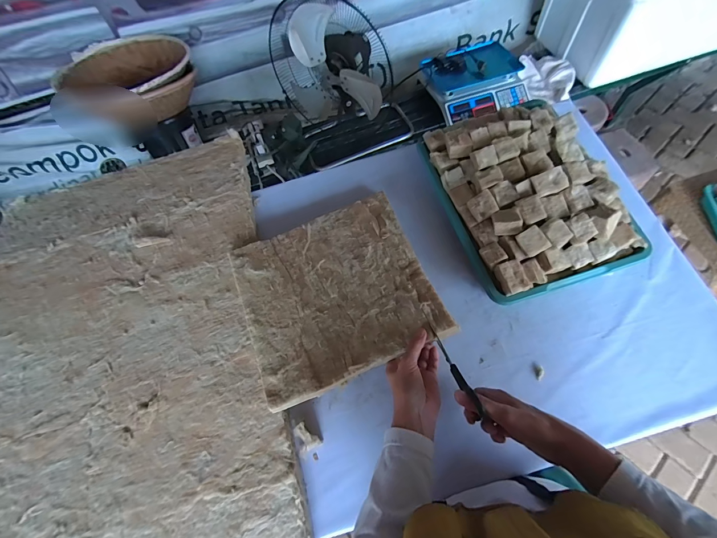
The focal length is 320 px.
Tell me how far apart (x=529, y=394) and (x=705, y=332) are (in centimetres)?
28.6

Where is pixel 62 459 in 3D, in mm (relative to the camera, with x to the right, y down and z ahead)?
(-445, 286, 483)

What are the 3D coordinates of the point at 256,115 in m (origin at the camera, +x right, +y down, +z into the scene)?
(-0.445, -0.672, 1.404)

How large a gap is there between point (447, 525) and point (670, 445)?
1330 millimetres

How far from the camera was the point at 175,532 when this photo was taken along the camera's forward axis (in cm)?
42.9

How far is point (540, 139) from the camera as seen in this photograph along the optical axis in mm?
531

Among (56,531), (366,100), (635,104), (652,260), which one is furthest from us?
(635,104)

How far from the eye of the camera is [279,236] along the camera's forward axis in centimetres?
57.7

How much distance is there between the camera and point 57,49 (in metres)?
1.162

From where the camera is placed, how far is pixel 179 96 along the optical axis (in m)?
1.096

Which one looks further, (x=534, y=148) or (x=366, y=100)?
(x=366, y=100)

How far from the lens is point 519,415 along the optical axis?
0.357 m

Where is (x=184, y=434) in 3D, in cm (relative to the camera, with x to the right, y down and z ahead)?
(-25.7, 24.5, 47.5)

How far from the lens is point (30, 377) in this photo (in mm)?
538

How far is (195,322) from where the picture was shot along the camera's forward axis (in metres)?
0.542

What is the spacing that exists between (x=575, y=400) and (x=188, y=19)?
1609 millimetres

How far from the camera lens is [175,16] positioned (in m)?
1.160

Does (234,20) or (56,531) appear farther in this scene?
(234,20)

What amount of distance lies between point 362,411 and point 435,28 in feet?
4.972

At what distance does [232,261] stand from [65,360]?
32.9cm

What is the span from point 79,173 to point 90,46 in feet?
1.758

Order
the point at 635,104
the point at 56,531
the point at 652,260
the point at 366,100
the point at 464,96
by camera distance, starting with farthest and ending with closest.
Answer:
the point at 635,104
the point at 464,96
the point at 366,100
the point at 652,260
the point at 56,531
